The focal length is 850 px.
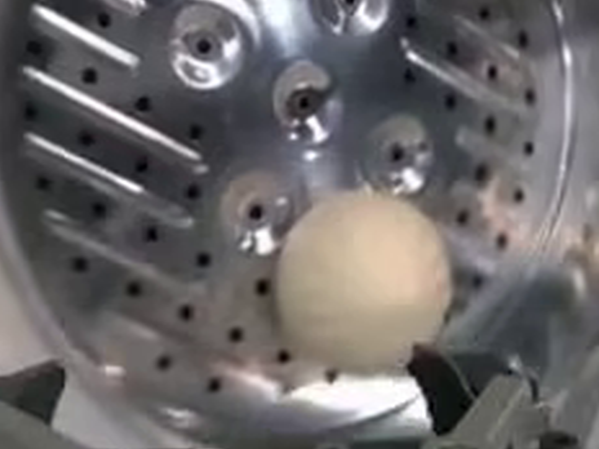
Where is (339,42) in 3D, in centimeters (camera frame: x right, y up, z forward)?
(1.7, 8.1, 38.1)

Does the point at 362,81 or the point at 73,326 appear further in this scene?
the point at 362,81

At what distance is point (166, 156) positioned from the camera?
1.156 ft

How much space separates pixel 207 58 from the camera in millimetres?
356

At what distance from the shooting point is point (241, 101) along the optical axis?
0.36 metres

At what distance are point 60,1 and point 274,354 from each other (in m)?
0.18

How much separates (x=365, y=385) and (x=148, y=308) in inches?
4.05

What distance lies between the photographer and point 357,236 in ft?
1.14

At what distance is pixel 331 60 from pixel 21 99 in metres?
0.14

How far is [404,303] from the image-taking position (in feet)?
1.13

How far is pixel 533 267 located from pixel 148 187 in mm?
194

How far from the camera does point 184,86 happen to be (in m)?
0.35

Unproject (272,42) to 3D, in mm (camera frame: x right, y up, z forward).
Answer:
(-13, 79, 367)

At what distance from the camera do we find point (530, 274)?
0.43m

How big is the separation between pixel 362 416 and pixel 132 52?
0.18m

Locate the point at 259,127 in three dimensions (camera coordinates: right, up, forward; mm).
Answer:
(-18, 42, 369)

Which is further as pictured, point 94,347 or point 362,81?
point 362,81

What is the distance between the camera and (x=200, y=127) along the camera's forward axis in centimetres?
35.7

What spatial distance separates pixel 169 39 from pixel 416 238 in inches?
5.12

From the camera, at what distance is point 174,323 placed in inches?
14.21
